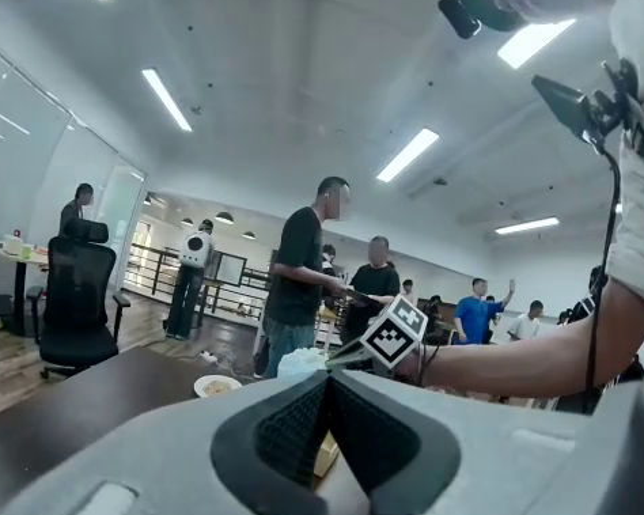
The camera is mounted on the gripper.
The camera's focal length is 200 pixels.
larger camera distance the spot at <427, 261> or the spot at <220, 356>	the spot at <427, 261>
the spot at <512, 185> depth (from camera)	2.65 metres
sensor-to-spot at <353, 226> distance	4.02 metres
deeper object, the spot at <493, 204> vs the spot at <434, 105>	the spot at <493, 204>
